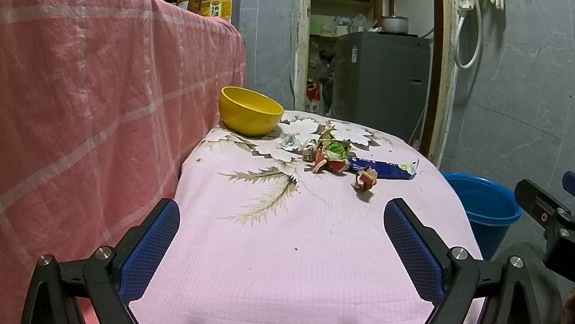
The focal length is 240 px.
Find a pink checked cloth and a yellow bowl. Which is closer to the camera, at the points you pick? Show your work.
Pink checked cloth: pixel (91, 84), depth ≈ 15.1 cm
Yellow bowl: pixel (248, 113), depth ≈ 44.6 cm
Depths: 15.1 < 44.6
Answer: pink checked cloth
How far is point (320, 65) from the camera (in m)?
1.851
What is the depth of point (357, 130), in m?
0.549
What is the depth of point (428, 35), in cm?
128.0
